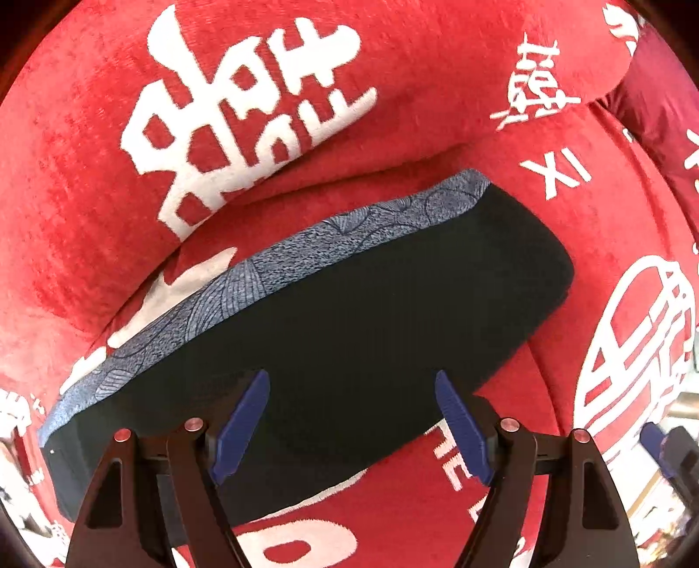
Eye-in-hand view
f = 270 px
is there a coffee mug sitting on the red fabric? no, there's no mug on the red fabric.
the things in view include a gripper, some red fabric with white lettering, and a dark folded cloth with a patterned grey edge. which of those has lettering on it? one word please fabric
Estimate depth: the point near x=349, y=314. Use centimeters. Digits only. 17.2
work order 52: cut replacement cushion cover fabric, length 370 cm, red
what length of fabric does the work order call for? 370 cm
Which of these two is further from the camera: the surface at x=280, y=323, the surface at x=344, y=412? surface at x=280, y=323
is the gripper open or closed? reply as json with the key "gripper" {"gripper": "open"}
